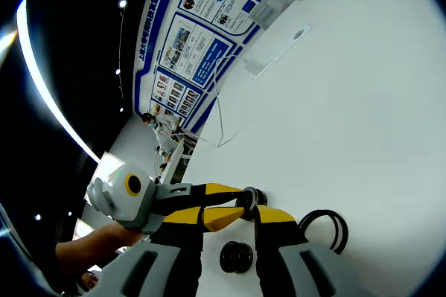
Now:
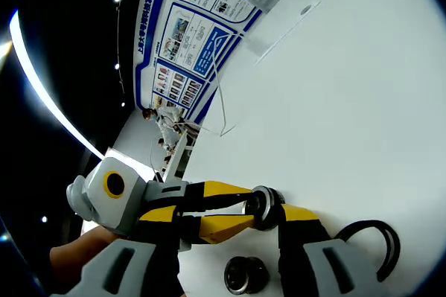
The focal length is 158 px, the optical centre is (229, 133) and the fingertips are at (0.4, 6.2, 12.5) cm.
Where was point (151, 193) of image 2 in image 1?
[161, 193]
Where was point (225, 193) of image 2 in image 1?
[221, 192]
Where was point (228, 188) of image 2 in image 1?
[225, 188]
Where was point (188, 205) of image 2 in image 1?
[192, 202]
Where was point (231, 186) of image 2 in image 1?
[227, 187]
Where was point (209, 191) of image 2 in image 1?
[209, 191]
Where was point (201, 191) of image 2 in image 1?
[203, 191]
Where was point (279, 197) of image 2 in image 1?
[263, 196]
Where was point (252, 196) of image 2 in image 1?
[242, 194]
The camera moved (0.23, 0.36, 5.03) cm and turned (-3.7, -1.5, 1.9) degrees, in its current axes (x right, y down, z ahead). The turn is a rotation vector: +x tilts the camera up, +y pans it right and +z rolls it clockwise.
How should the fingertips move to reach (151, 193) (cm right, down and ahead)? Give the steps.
Match in image 1: (161, 193)
Lens distortion: too large to triangulate
Depth by eye ≈ 15.5 cm
Right of the camera ≈ -8.9 cm
Down from the camera ≈ 6.8 cm
From the fingertips = (right, down, depth) − fingertips = (-8.9, 6.8, 15.5) − (0.4, 6.2, 12.5) = (-9.3, 0.6, 3.0) cm
Would the fingertips close on that exact spot? no
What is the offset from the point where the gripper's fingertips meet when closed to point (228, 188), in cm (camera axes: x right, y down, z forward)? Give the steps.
Match in image 1: (225, 188)
Lens distortion: small
Without the rotation = (225, 188) rotated by (3.7, 1.5, -1.9) degrees = (231, 177)
Disparity in y = 177 − 188 = -11 px
Pixels from centre = 177 − 133 = 44 px
Depth = (focal length × move down − pixels from centre × move ahead) / disparity = (158 × 0.36 − 44 × 5.03) / (-11) = (56.88 − 221.32) / (-11) = -164.44 / (-11) = 14.9 cm
Right of the camera ≈ 0.0 cm
Down from the camera ≈ 5.4 cm
From the fingertips = (right, down, depth) − fingertips = (0.0, 5.4, 14.9) − (0.4, 6.2, 12.5) = (-0.4, -0.8, 2.4) cm
Would the fingertips close on that exact spot? no
